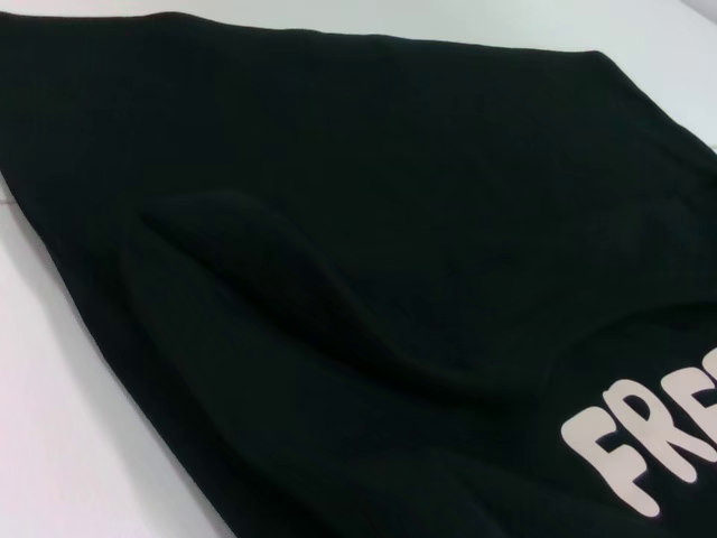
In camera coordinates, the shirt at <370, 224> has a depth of 345 millimeters.
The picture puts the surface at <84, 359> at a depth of 241 millimeters.
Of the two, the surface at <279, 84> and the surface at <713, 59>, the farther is the surface at <713, 59>.
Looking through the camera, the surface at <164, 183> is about 318 millimeters away.
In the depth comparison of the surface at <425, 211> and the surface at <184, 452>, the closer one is the surface at <184, 452>.
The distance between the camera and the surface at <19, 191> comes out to 289 millimeters.
